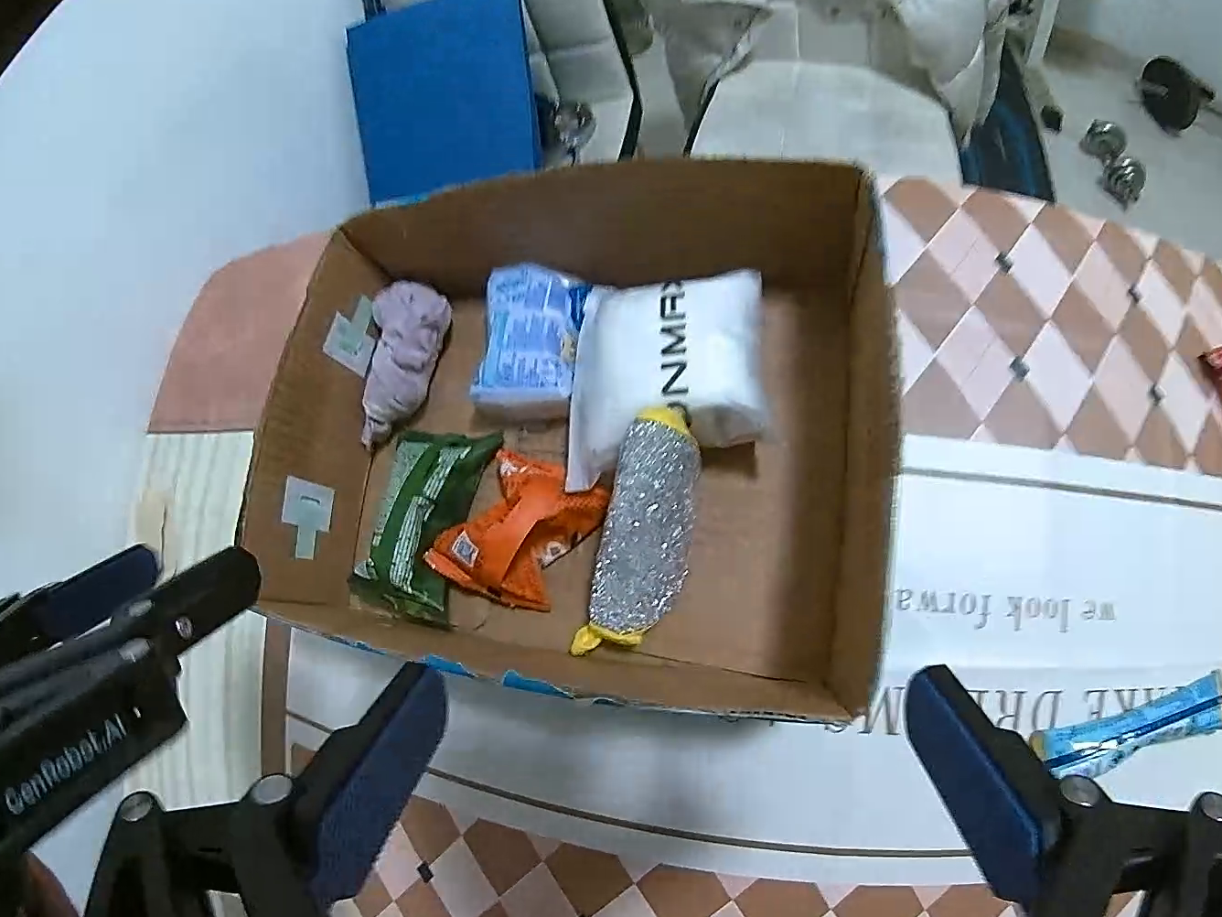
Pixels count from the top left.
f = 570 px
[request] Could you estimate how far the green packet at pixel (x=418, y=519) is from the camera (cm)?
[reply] Looks like 28.7 cm.
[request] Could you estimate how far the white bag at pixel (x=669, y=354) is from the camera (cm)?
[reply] Looks like 26.4 cm.
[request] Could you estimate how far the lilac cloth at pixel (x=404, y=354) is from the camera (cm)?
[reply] Looks like 31.6 cm.
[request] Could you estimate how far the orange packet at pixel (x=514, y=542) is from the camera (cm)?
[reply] Looks like 27.5 cm.
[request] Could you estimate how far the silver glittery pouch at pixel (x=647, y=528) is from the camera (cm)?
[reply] Looks like 25.9 cm.
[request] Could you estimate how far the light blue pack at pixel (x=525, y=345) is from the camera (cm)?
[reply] Looks like 30.3 cm.
